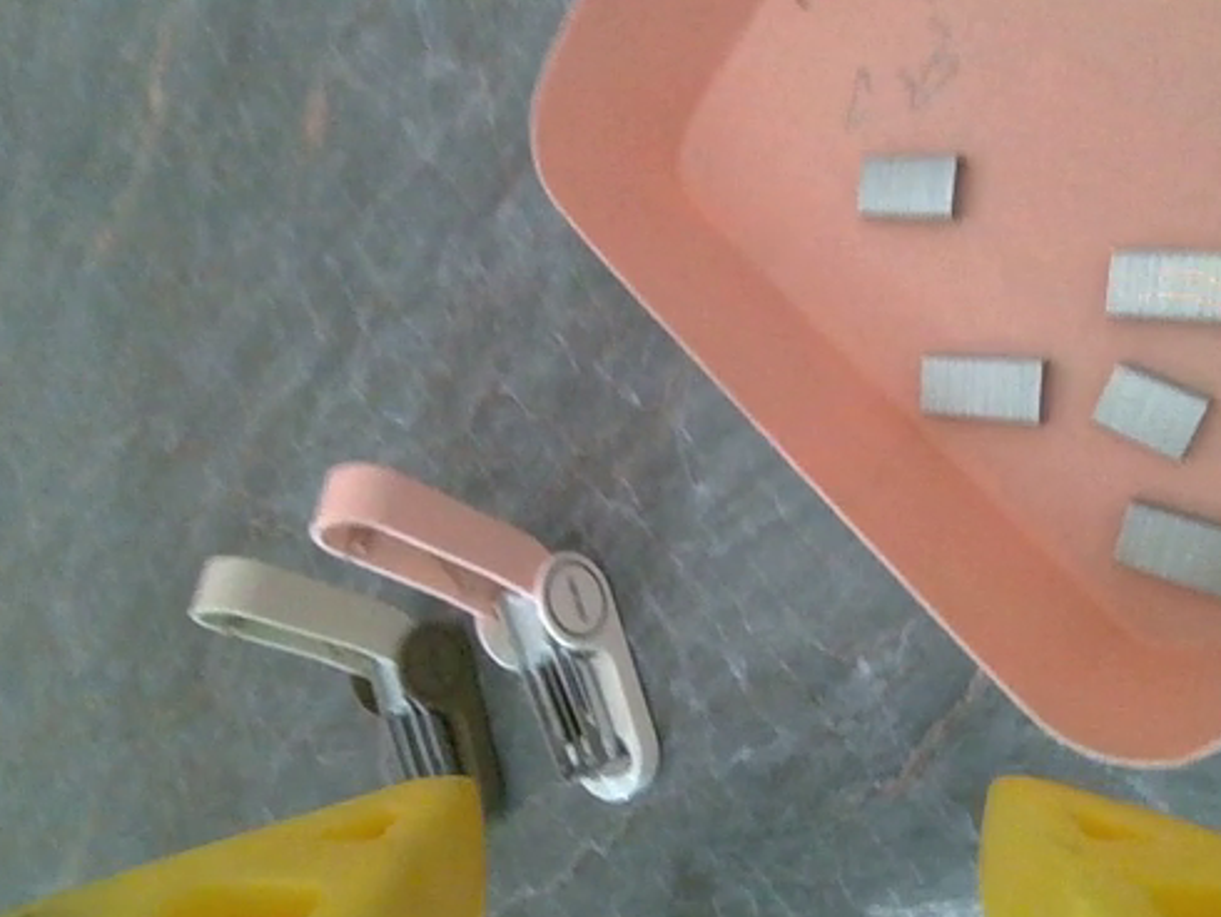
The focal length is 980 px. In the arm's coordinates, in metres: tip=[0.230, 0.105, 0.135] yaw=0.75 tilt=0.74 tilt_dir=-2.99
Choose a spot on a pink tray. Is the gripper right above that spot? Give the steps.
Pink tray: pixel (1177, 56)
Going straight down, the gripper lands at: (1083, 616)
Error right in the image ≈ 0.012 m
Error up in the image ≈ 0.102 m
Image right, in the arm's axes = (cos(yaw), sin(yaw)) = (cos(0.75), sin(0.75)) = (0.732, 0.682)
Image up, in the arm's axes = (-sin(yaw), cos(yaw)) = (-0.682, 0.732)
Move = error right · image right + error up · image up = 0.012 · (0.732, 0.682) + 0.102 · (-0.682, 0.732) = (-0.061, 0.083) m
Target = tip + move = (0.230, 0.105) + (-0.061, 0.083) = (0.169, 0.188) m
Distance to move = √((-0.061)² + 0.083²) = 0.103 m
Lined up (within 0.02 m)? 0.103 ≥ 0.02, so no
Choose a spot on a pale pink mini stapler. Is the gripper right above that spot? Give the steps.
Pale pink mini stapler: pixel (539, 604)
Going straight down, the gripper lands at: (1083, 616)
Error right in the image ≈ -0.129 m
Error up in the image ≈ -0.011 m
Image right, in the arm's axes = (cos(yaw), sin(yaw)) = (cos(0.75), sin(0.75)) = (0.732, 0.682)
Image up, in the arm's axes = (-sin(yaw), cos(yaw)) = (-0.682, 0.732)
Move = error right · image right + error up · image up = -0.129 · (0.732, 0.682) + (-0.011) · (-0.682, 0.732) = (-0.087, -0.096) m
Target = tip + move = (0.230, 0.105) + (-0.087, -0.096) = (0.143, 0.009) m
Distance to move = √((-0.087)² + (-0.096)²) = 0.130 m
Lined up (within 0.02 m)? 0.130 ≥ 0.02, so no
